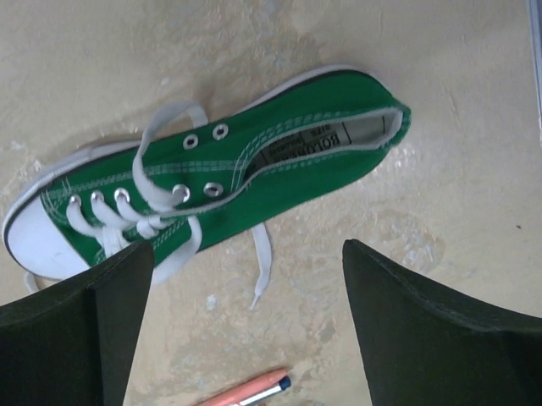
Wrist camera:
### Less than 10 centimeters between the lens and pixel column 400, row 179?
nope

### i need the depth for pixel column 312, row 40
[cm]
I'd say 21.1 centimeters.

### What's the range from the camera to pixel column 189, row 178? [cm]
Close to 18.5 centimeters.

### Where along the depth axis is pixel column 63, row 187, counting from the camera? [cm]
Roughly 20.6 centimeters.

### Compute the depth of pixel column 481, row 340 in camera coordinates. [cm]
Estimated at 6.2 centimeters.

